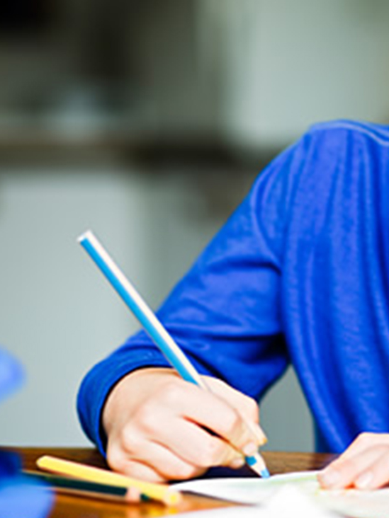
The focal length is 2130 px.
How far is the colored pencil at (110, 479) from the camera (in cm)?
108.4
